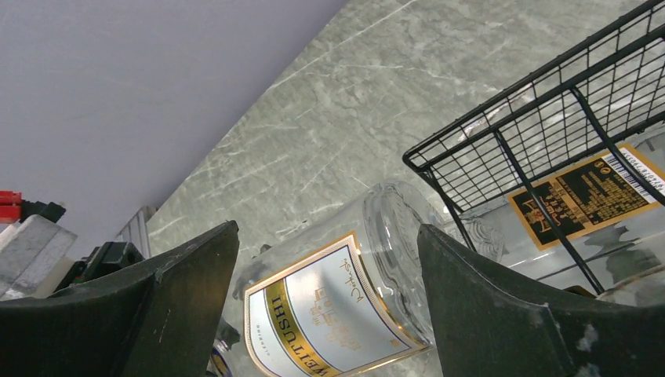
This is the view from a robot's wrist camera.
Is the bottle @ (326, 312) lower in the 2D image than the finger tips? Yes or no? Yes.
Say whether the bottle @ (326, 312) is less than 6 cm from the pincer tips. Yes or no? Yes.
